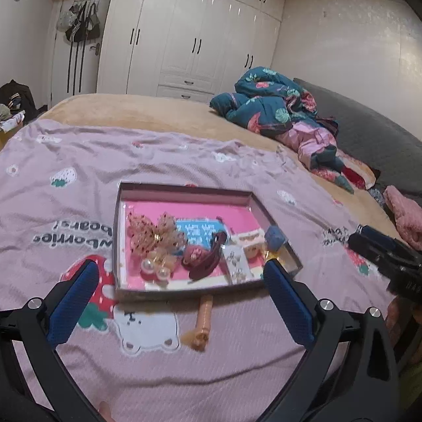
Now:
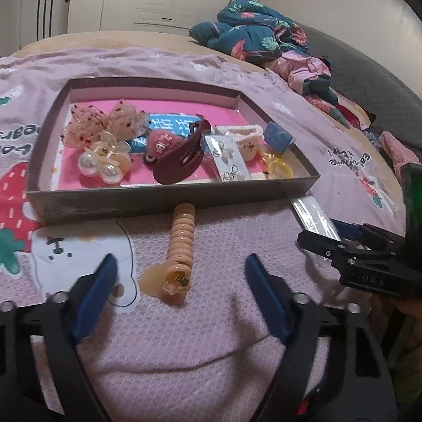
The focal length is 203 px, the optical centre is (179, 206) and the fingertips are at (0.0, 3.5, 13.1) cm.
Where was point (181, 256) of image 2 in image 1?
[204, 325]
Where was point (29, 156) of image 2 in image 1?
[99, 250]
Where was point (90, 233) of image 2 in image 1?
[151, 309]
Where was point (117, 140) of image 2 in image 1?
[167, 253]
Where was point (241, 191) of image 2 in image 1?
[242, 287]
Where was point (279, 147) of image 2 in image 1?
[275, 247]
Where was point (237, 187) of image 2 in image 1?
[239, 286]
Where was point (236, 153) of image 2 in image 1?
[242, 258]
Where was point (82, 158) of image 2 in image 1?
[144, 263]
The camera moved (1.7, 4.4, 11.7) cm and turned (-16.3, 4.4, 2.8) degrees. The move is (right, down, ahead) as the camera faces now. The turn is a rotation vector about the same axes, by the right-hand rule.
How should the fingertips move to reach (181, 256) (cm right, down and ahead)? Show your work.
In image 1: (204, 325)
Lens distortion: too large to triangulate
Estimated depth ≈ 12.9 cm
Right of the camera = (x - centre x) × depth / focal length = (181 - 179) × 12.9 / 203 = 0.1 cm
Down from the camera = (y - centre y) × depth / focal length = (256 - 206) × 12.9 / 203 = 3.2 cm
Offset = (right, down, depth) - fingertips = (0.1, 3.2, 12.9) - (0.0, 3.5, 13.1) = (0.1, -0.3, -0.2) cm
Would closing now pinch that exact spot? yes
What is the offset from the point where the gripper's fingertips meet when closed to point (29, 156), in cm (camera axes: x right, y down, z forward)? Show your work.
In image 1: (99, 250)
Lens distortion: too large to triangulate
Estimated depth ≈ 16.5 cm
Right of the camera ≈ -15.9 cm
Down from the camera ≈ -5.2 cm
Offset = (right, down, depth) - fingertips = (-15.9, -5.2, 16.5) - (0.0, 3.5, 13.1) = (-15.9, -8.7, 3.4) cm
Would closing now pinch that exact spot? no
